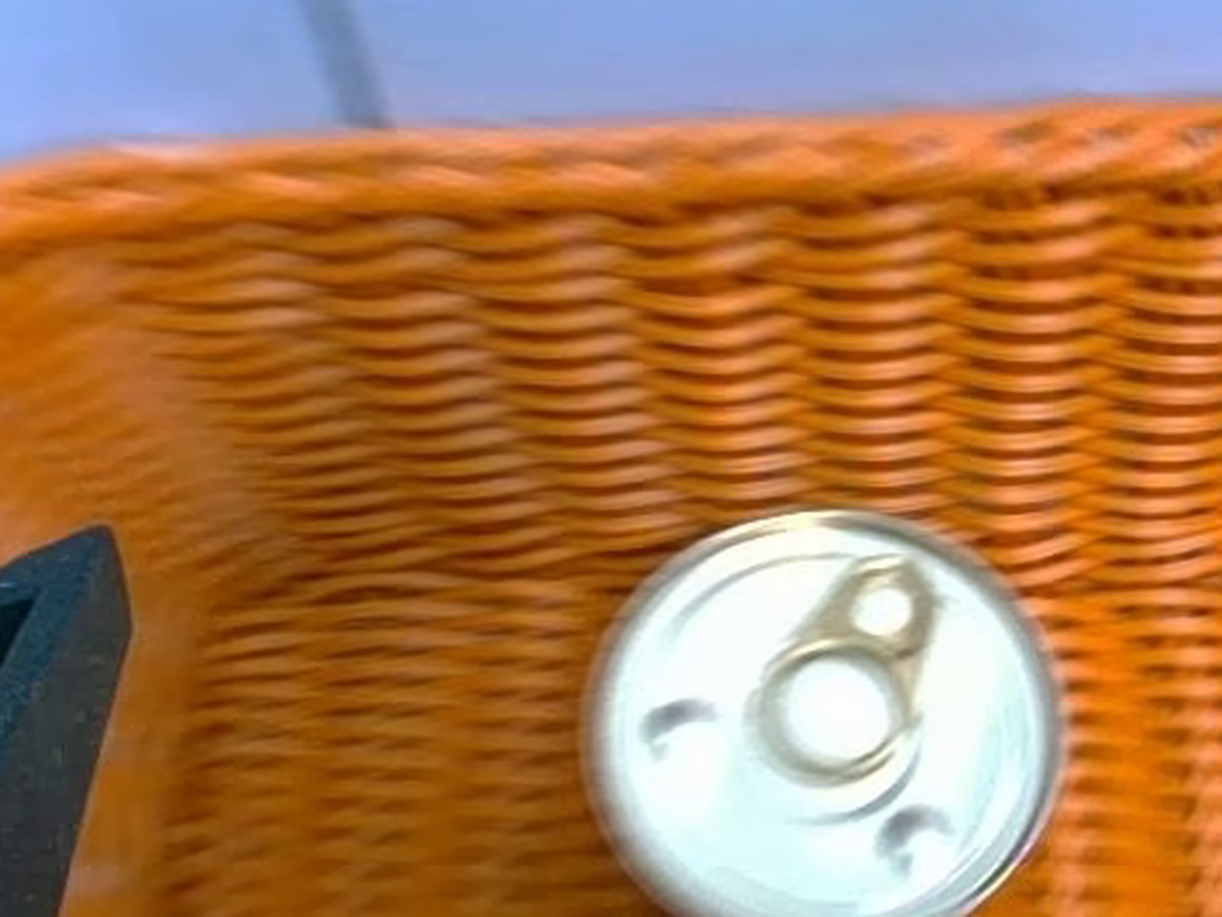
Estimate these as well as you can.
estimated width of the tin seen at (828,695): 7.0 cm
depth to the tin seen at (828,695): 24.4 cm
